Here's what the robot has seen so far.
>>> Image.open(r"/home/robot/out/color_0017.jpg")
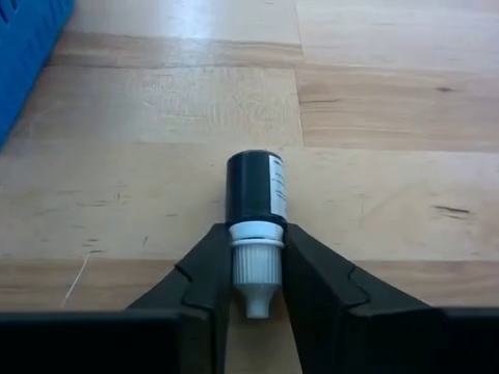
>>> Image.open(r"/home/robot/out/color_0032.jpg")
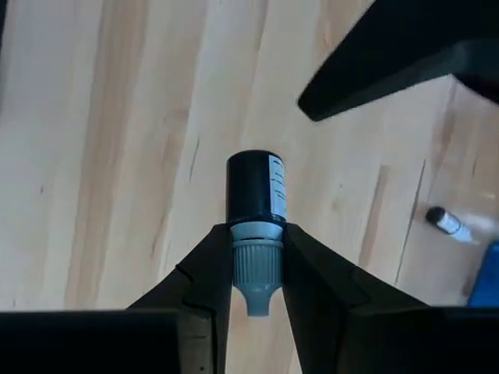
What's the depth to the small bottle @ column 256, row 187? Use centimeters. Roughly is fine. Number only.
10
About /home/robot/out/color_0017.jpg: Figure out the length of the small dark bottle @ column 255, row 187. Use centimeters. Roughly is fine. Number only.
5
